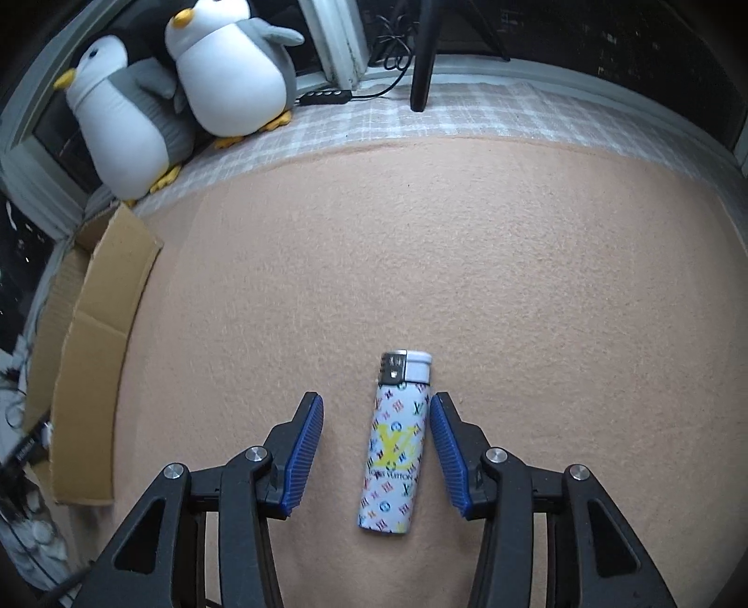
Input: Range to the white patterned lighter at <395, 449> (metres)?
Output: approx. 0.108 m
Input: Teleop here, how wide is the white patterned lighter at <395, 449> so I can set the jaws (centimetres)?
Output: approx. 2.2 cm
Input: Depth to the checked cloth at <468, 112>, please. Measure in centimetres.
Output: approx. 21.2 cm
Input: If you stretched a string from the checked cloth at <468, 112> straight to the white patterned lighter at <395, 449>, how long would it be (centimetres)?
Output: approx. 28.6 cm
